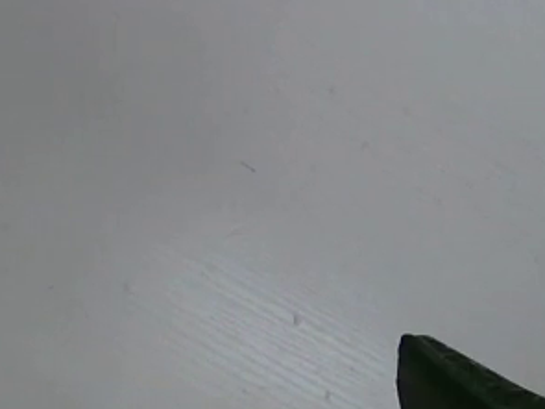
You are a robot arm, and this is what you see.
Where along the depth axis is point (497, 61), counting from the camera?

roughly 17.3 inches

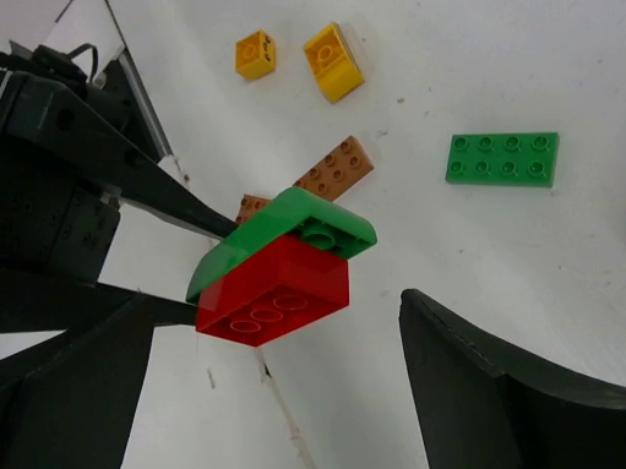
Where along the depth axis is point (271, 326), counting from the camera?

roughly 8.0 inches

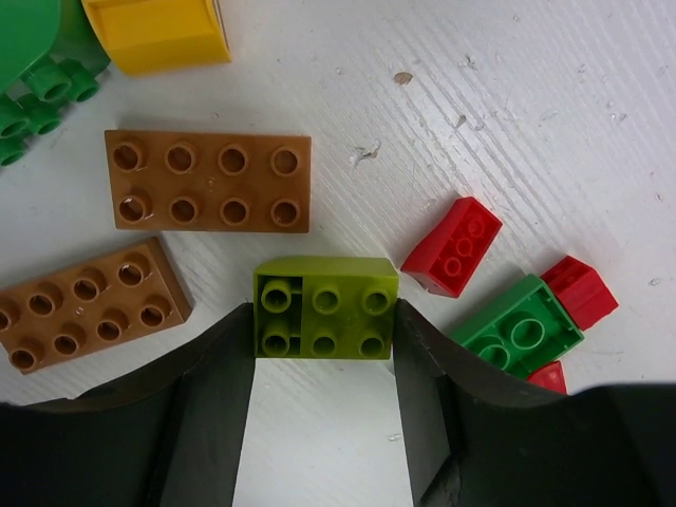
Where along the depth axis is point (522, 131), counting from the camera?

roughly 5.6 inches

